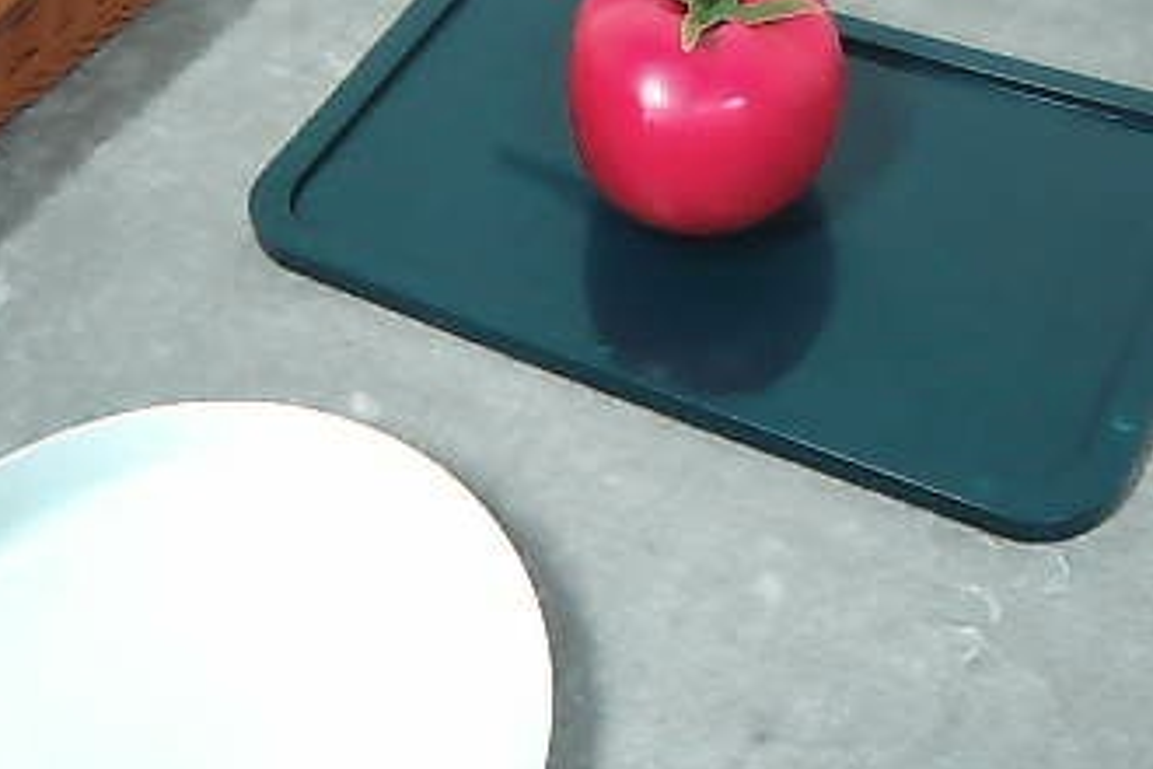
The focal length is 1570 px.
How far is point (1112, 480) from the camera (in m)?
0.39
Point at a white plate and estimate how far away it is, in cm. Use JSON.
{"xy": [211, 655], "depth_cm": 38.7}
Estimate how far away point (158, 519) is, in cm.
41.2
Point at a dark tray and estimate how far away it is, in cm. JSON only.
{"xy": [955, 333], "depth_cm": 43.0}
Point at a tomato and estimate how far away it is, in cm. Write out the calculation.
Pixel: (707, 61)
Opposite edges: (571, 73), (843, 73)
Size in pixels = 843 - 571 = 272 px
True size: about 7.2 cm
Depth = focal length * true size / size in pixels = 1570 * 7.2 / 272 = 41.6 cm
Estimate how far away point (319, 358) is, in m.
0.45
